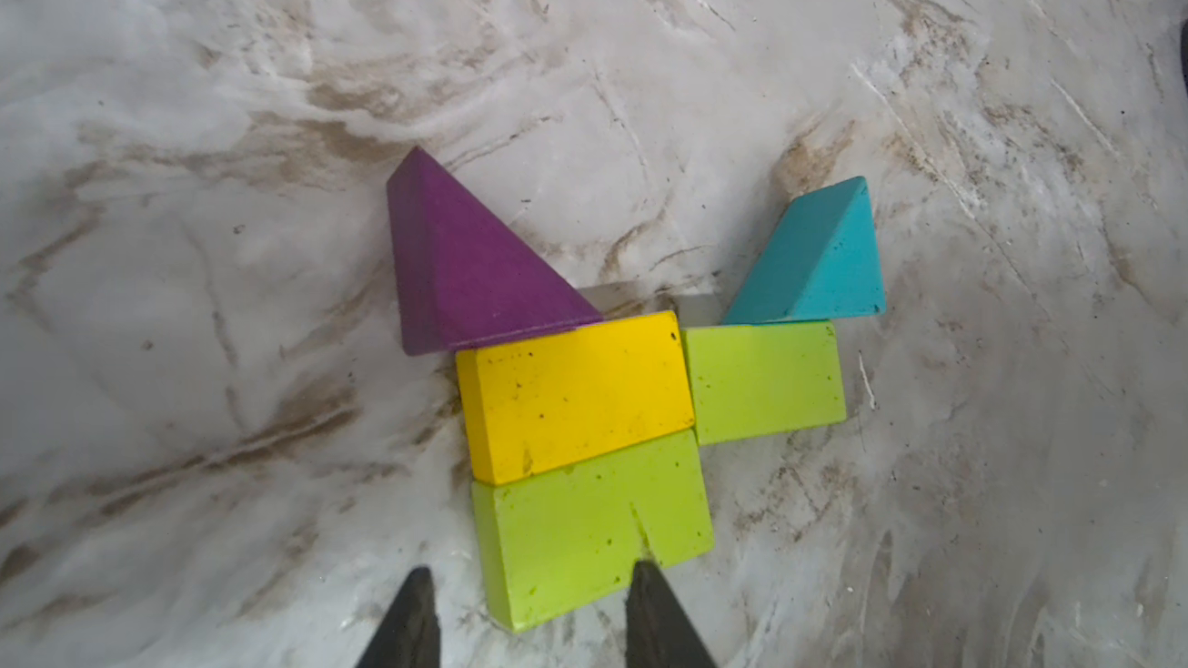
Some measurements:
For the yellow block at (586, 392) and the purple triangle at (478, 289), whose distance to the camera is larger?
The yellow block
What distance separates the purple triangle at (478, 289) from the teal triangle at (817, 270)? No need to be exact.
105 mm
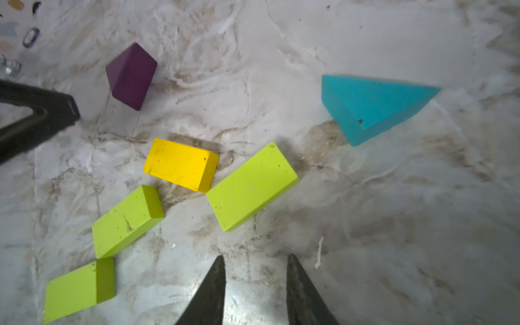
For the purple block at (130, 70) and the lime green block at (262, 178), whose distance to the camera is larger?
The purple block
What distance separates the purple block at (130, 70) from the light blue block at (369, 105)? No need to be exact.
210 mm
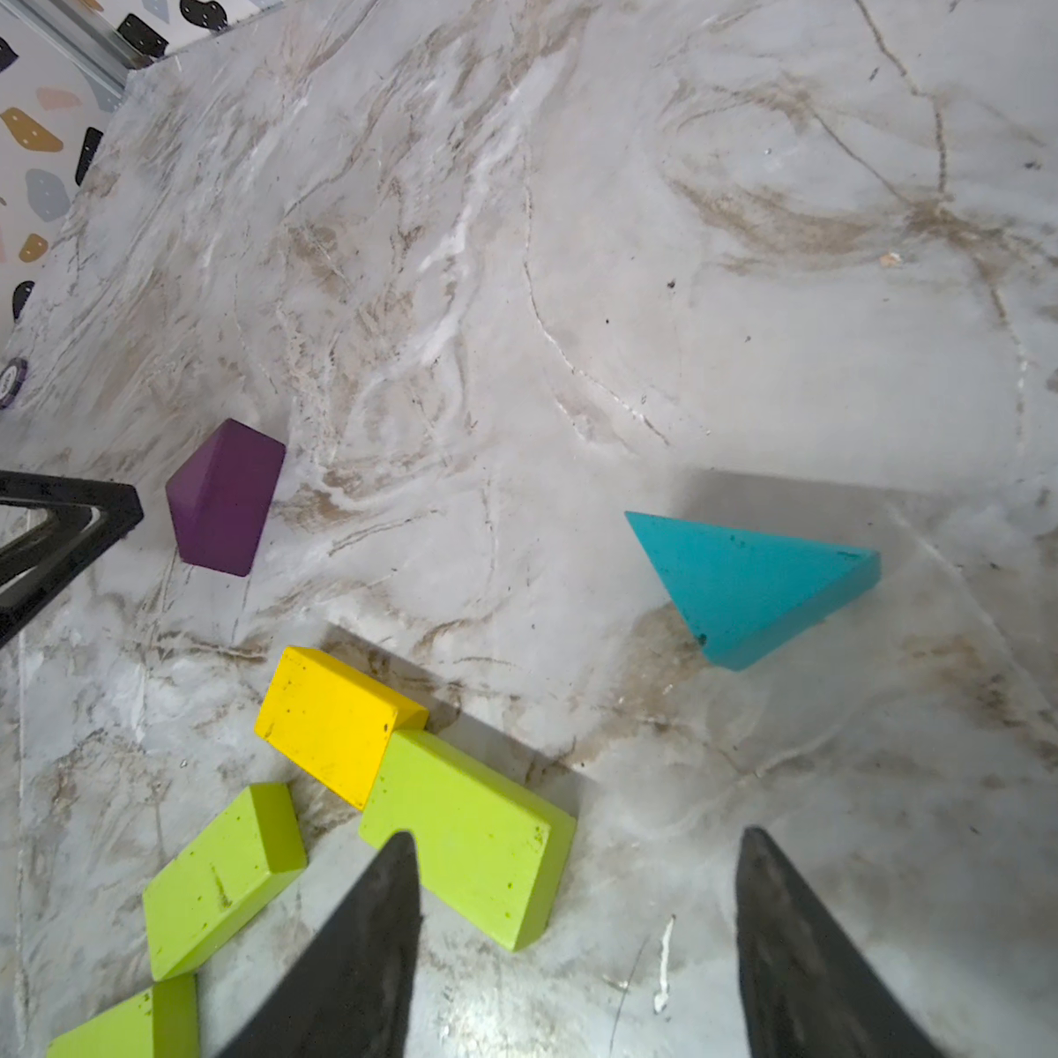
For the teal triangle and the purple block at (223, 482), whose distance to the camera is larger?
The purple block
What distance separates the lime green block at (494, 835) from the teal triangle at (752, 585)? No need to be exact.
91 mm
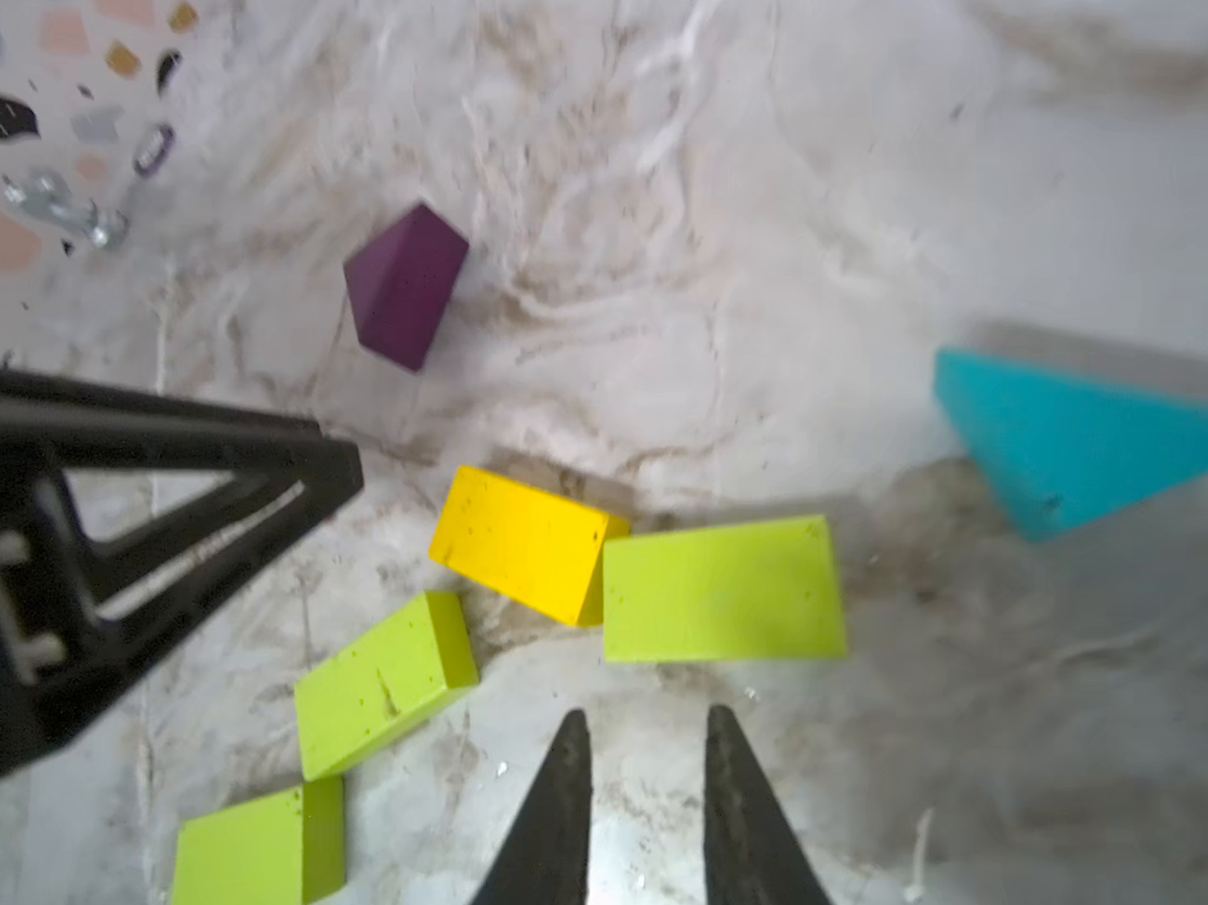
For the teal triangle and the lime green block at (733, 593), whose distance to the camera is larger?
The lime green block
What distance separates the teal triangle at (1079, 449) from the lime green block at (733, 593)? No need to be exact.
76 mm
